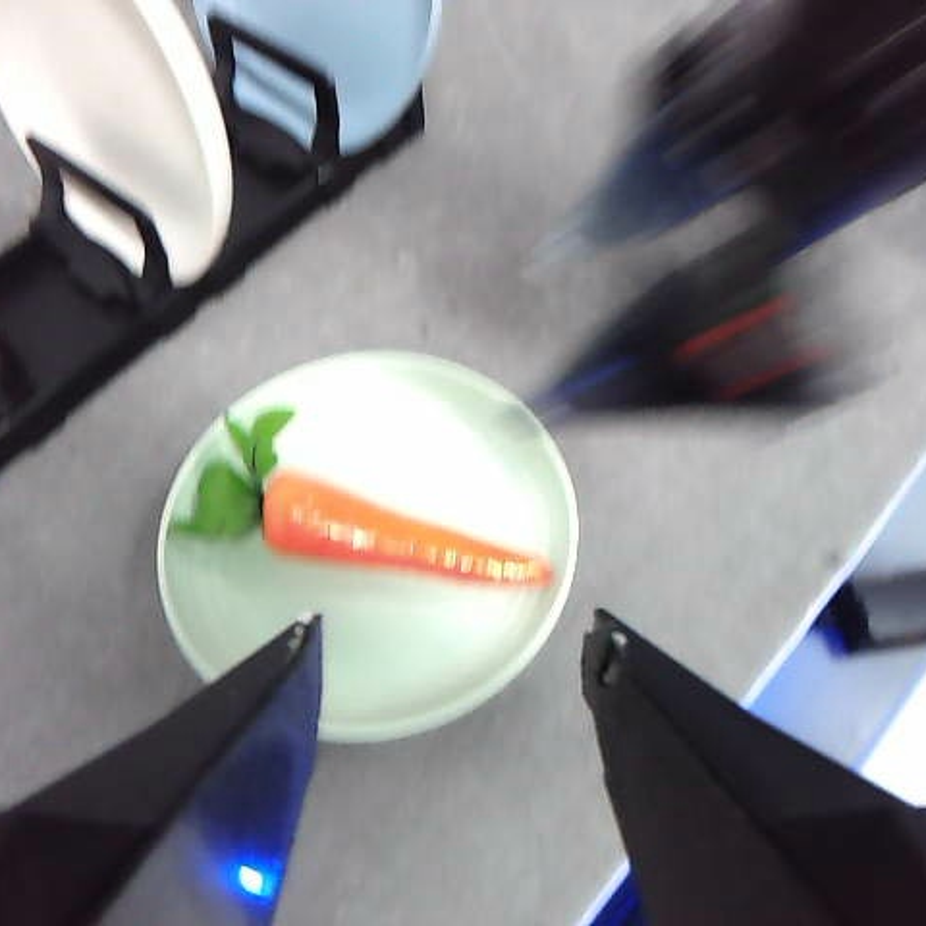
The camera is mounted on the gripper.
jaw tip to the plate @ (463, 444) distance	13.2 inches
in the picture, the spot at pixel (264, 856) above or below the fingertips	below
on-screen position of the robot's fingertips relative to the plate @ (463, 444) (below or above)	below
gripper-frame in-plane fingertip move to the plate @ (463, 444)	right 0.2 inches and down 3.2 inches
